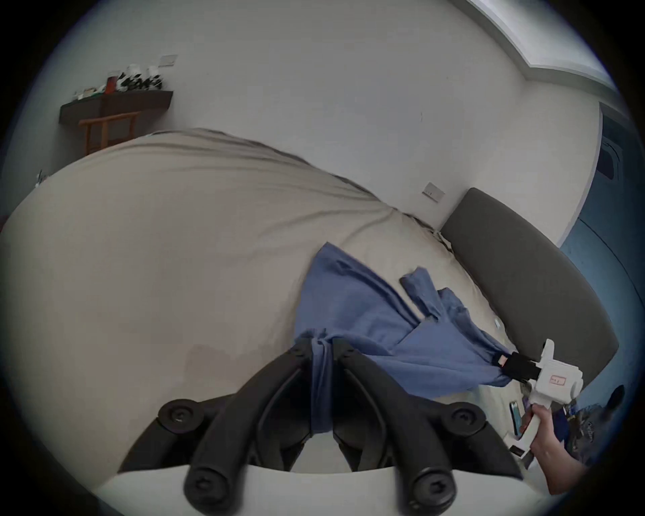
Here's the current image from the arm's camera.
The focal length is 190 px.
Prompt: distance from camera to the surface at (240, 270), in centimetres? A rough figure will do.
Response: 28 cm.

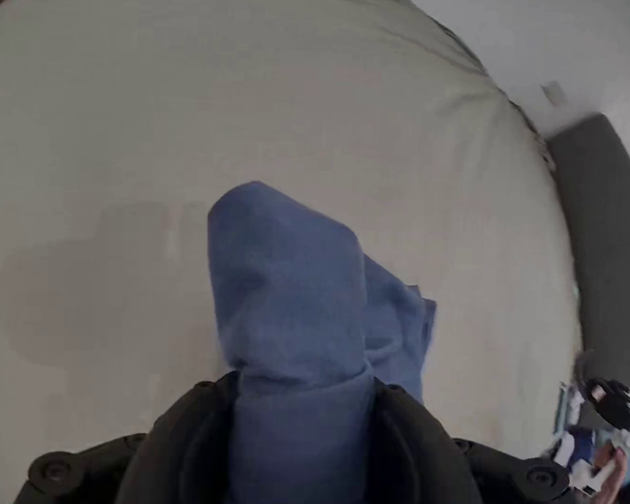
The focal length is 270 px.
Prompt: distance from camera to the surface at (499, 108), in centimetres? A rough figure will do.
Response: 74 cm.

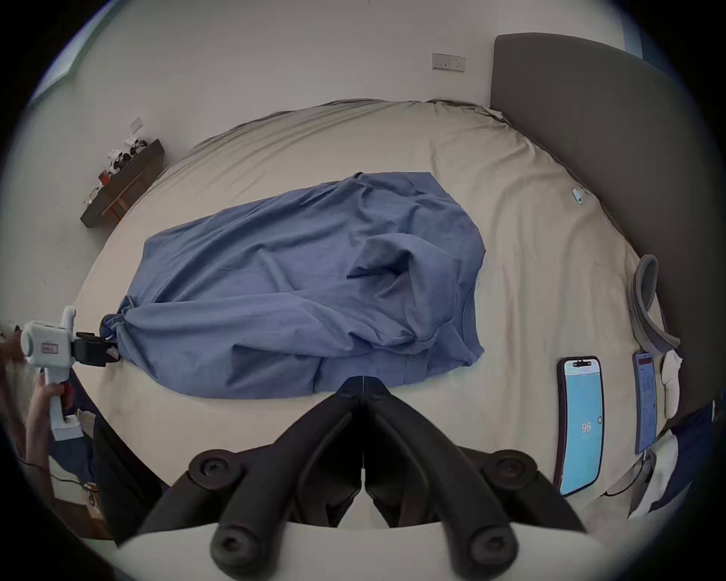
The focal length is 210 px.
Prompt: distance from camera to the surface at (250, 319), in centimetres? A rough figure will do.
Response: 21 cm.

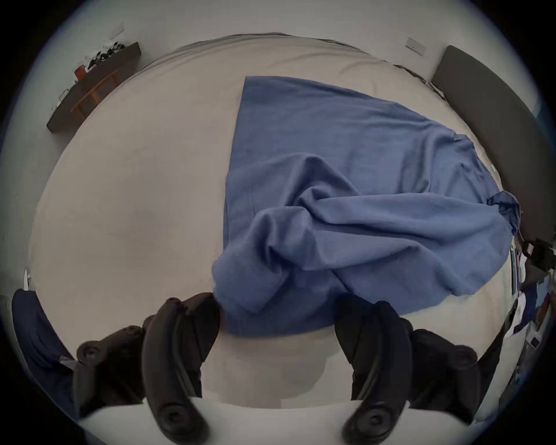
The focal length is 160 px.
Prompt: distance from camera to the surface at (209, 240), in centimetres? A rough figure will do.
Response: 12 cm.

